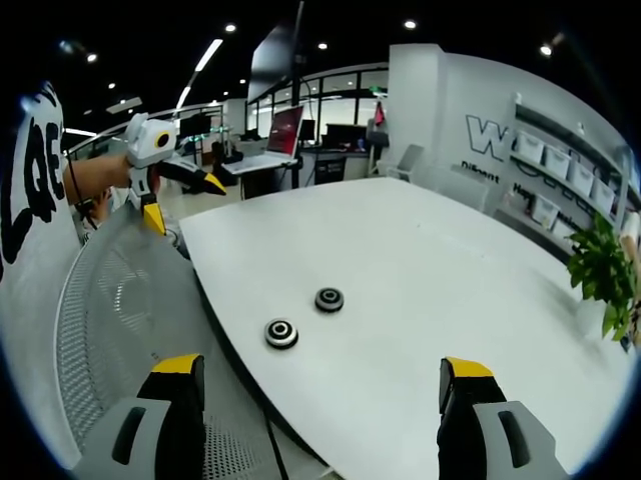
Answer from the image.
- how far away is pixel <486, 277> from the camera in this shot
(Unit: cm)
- Approx. 40.4 cm.
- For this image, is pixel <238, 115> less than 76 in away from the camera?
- No.
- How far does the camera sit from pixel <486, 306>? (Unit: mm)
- Approx. 322 mm.
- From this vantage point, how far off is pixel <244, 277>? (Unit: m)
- Approx. 0.357 m.
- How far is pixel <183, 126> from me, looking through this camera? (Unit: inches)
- Approx. 93.8 in.
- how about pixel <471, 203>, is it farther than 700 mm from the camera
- Yes.
